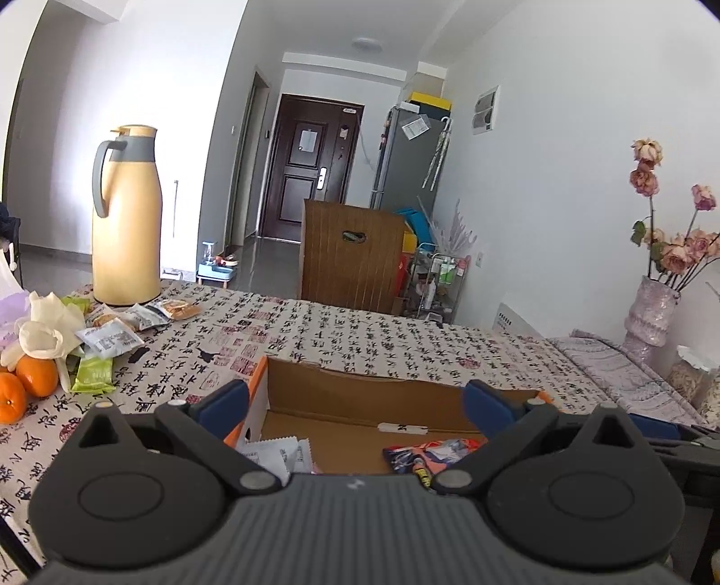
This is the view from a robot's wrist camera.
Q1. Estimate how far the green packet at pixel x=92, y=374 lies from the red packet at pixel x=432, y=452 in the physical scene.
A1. That's roughly 14.6 inches.

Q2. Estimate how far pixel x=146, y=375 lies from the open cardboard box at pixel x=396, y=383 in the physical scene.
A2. That's roughly 11.7 inches.

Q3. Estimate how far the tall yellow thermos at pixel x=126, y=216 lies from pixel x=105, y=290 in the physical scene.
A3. That's roughly 5.3 inches.

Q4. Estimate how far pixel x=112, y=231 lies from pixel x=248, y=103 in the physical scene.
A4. That's roughly 126.4 inches.

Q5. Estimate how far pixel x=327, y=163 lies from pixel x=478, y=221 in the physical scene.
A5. That's roughly 118.5 inches.

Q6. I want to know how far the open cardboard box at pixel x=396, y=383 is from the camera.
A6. The depth is 13.4 inches.

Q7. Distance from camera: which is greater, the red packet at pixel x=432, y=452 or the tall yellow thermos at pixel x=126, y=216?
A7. The tall yellow thermos is deeper.

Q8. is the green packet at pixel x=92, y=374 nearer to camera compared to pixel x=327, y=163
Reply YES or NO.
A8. YES

